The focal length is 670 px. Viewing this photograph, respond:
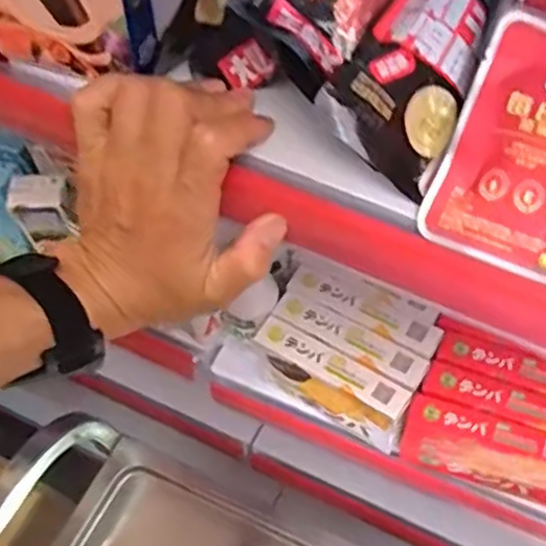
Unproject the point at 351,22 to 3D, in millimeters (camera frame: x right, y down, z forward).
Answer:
(41, -122, 355)

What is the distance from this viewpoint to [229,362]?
68.0 cm

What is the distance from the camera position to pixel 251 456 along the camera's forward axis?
3.100ft

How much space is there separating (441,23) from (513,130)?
0.239 ft

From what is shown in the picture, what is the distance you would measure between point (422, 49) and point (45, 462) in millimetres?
554

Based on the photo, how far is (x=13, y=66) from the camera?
0.435 metres

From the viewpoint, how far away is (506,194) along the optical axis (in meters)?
0.328

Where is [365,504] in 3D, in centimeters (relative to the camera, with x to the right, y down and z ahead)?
(14.6, 36.8, 99.8)

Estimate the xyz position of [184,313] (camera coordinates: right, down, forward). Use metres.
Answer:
(-0.052, 0.027, 0.409)

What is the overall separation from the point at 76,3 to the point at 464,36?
20.2cm

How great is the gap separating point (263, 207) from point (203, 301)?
6.5cm

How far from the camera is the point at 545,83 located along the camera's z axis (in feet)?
1.105

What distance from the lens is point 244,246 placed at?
37.6 centimetres

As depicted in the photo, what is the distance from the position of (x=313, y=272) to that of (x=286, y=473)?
1.555ft

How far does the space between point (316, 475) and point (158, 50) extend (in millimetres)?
725

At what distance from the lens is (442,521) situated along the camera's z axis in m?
0.942

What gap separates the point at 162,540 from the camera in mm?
1559

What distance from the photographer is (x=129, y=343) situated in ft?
2.277
